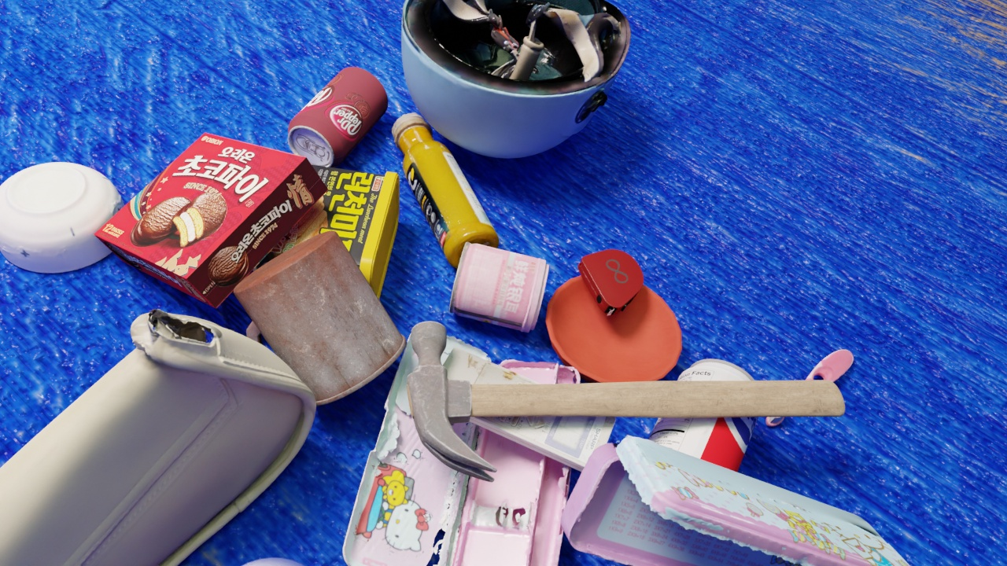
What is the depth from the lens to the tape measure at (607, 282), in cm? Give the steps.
Edge pixels: (590, 253), (623, 309)
Real span across the view ≈ 5.8 cm
Span in the image = sqrt((623 - 590)^2 + (309 - 253)^2) = 65 px
Focal length ≈ 720 px
Distance = focal length * real span / span in the image = 720 * 5.8 / 65 = 64.2 cm
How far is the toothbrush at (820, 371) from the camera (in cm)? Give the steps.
Edge pixels: (765, 423), (850, 352)
Real span across the view ≈ 10.1 cm
Span in the image = sqrt((850 - 765)^2 + (423 - 352)^2) = 111 px
Distance = focal length * real span / span in the image = 720 * 10.1 / 111 = 65.5 cm
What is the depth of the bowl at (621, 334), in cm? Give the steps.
Edge pixels: (546, 328), (680, 328)
Real span across the view ≈ 11.9 cm
Span in the image = 680 - 546 = 134 px
Distance = focal length * real span / span in the image = 720 * 11.9 / 134 = 63.9 cm
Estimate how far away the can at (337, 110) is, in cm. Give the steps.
Edge pixels: (373, 74), (297, 154)
Real span across the view ≈ 11.5 cm
Span in the image = sqrt((373 - 297)^2 + (154 - 74)^2) = 110 px
Distance = focal length * real span / span in the image = 720 * 11.5 / 110 = 75.3 cm
